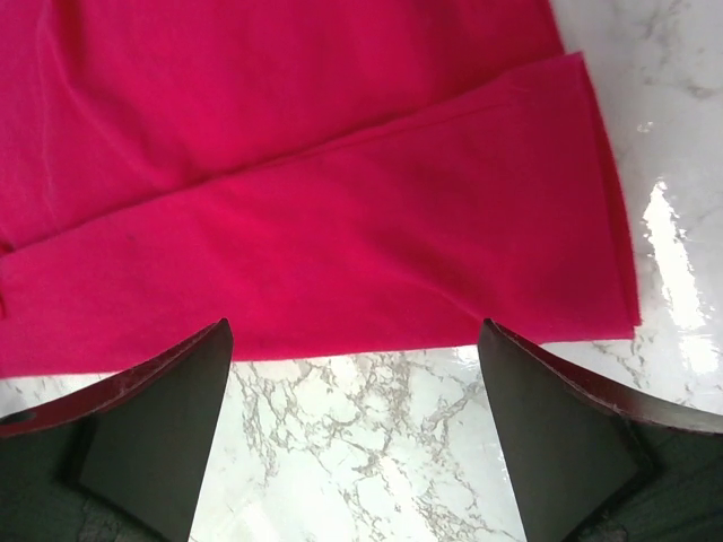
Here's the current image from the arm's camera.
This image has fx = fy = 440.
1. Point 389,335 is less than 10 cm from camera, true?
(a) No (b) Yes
(a) No
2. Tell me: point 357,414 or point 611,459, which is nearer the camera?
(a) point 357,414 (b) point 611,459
(b) point 611,459
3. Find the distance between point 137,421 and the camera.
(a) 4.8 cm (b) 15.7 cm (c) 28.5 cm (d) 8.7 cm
(d) 8.7 cm
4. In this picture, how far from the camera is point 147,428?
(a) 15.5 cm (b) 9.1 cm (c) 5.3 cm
(b) 9.1 cm
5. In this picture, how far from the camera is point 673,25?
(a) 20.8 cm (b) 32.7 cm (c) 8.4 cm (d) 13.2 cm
(d) 13.2 cm
